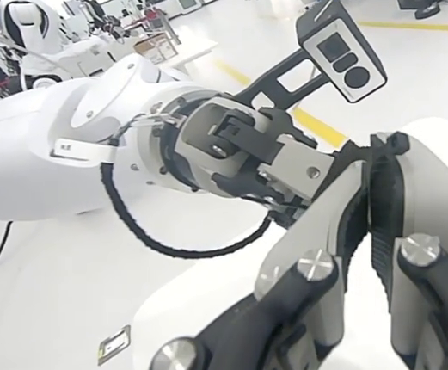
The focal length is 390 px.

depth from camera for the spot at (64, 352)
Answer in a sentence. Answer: The spot at (64, 352) sits about 1.99 m away.
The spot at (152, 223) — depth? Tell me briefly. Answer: Looks like 2.43 m.
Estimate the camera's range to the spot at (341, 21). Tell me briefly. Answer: Roughly 0.22 m.
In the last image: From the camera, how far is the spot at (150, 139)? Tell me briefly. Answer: Maybe 0.27 m.
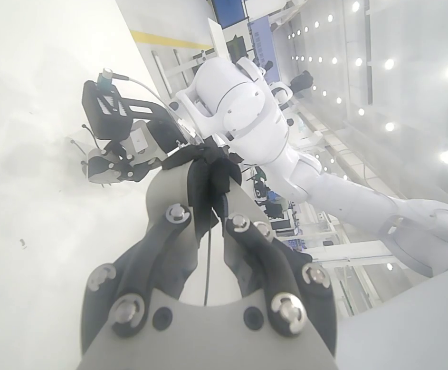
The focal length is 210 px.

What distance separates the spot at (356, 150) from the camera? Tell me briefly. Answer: Roughly 6.01 m from the viewpoint.
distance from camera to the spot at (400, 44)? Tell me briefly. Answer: 4.21 m or so.
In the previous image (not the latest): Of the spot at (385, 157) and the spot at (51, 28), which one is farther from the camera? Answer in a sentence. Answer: The more distant is the spot at (51, 28).
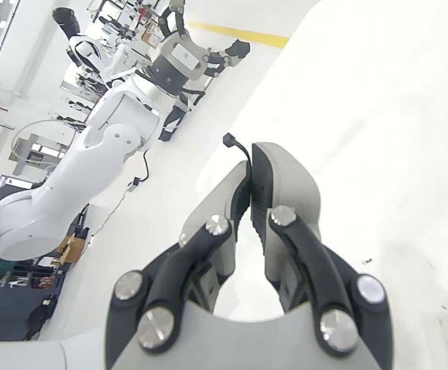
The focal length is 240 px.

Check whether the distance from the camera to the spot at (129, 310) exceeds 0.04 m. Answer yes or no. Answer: yes
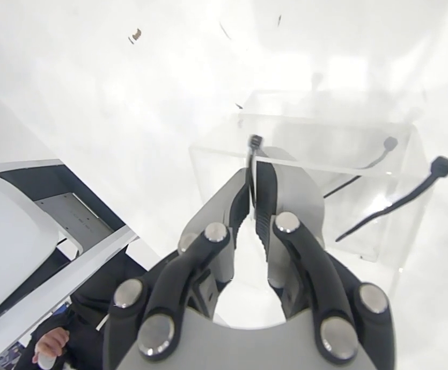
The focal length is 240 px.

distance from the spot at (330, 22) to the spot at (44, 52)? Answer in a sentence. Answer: My estimate is 0.21 m.
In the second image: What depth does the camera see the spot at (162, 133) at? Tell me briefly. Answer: About 0.29 m.
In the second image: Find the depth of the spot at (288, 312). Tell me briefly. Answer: About 0.06 m from the camera.
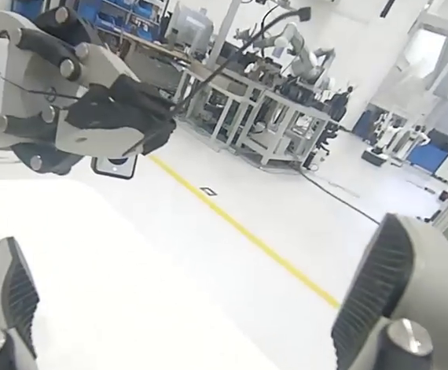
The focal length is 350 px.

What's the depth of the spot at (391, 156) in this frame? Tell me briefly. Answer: Looks like 6.45 m.
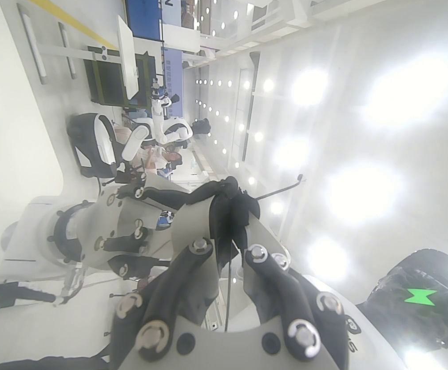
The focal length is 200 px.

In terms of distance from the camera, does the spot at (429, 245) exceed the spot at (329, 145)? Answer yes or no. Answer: no
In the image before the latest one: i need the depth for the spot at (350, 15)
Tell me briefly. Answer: Maybe 5.88 m.
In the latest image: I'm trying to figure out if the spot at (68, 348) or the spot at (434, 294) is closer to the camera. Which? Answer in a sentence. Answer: It's the spot at (434, 294).
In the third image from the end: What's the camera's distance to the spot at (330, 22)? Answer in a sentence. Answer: The spot at (330, 22) sits about 0.09 m away.
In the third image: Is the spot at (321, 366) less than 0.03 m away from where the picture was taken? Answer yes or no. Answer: no
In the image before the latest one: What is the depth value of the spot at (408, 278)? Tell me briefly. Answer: Around 0.08 m.
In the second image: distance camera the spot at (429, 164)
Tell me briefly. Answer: Estimated at 4.48 m.
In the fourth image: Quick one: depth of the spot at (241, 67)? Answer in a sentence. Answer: Its depth is about 0.12 m.
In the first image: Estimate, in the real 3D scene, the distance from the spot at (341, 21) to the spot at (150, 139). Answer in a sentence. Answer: I'd say 0.14 m.
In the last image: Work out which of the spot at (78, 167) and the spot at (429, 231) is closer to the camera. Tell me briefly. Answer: Closer: the spot at (78, 167)
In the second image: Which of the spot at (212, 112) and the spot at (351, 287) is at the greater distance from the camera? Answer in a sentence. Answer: That would be the spot at (351, 287).
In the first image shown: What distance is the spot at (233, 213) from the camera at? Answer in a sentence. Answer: The depth is 2.07 m.
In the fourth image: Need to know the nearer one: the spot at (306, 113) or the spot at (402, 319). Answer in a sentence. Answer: That would be the spot at (306, 113).
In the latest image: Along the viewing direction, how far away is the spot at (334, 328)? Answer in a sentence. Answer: It's 0.06 m away.
